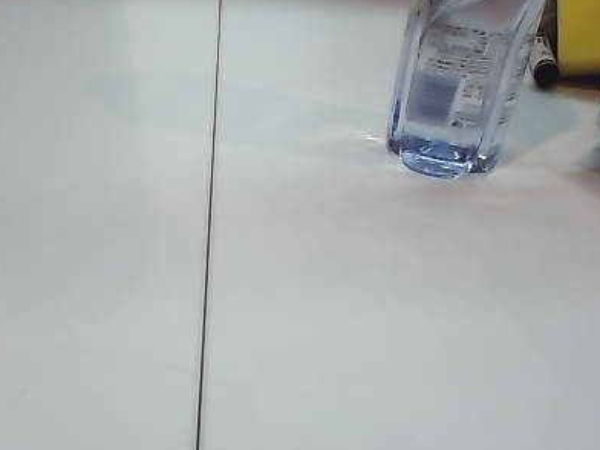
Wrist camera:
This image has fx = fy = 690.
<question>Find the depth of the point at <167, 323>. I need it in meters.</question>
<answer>0.273 meters.</answer>
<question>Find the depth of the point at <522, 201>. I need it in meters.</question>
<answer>0.361 meters.</answer>
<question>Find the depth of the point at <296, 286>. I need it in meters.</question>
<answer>0.297 meters.</answer>
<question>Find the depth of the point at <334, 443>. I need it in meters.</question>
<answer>0.236 meters.</answer>
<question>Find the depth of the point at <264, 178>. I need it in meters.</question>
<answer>0.361 meters.</answer>
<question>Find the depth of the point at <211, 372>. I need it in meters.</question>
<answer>0.256 meters.</answer>
